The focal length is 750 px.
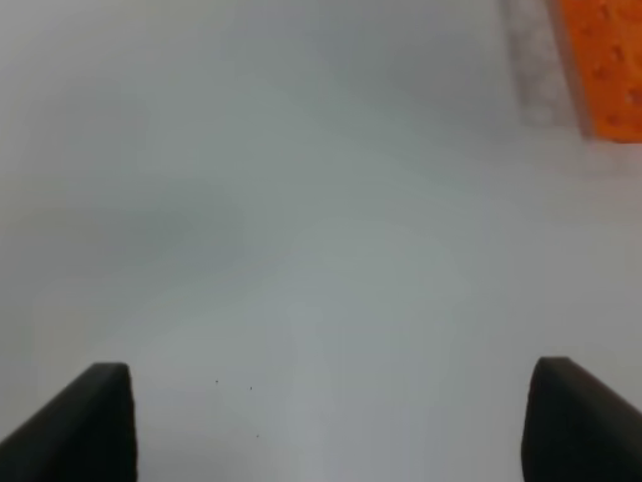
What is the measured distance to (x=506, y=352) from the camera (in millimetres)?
383

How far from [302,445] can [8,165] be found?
224mm

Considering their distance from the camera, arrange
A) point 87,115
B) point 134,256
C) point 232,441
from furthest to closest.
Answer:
point 87,115
point 134,256
point 232,441

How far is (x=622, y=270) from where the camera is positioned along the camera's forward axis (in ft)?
1.34

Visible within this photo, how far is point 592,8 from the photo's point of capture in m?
0.46

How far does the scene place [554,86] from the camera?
0.47m

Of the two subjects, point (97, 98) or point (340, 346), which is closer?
point (340, 346)

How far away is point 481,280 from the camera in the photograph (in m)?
0.40

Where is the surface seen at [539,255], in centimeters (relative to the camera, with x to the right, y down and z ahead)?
(11.8, 0.8, 41.2)

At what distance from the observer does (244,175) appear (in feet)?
1.40

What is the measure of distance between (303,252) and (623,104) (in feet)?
0.67

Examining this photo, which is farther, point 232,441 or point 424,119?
point 424,119

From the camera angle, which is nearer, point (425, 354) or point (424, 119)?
point (425, 354)

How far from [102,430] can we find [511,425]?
0.29 meters

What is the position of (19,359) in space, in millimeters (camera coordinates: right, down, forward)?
(-145, 57, 366)

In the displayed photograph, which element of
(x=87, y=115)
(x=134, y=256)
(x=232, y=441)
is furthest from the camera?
(x=87, y=115)

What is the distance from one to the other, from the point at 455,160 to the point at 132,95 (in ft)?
0.64

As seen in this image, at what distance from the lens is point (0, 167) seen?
1.374 ft

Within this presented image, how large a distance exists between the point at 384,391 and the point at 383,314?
41 mm

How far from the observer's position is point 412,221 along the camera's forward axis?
1.369 ft

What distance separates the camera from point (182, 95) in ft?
1.48

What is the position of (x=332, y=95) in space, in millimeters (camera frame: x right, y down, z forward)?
(7, -88, 458)

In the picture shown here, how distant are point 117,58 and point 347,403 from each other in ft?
0.83
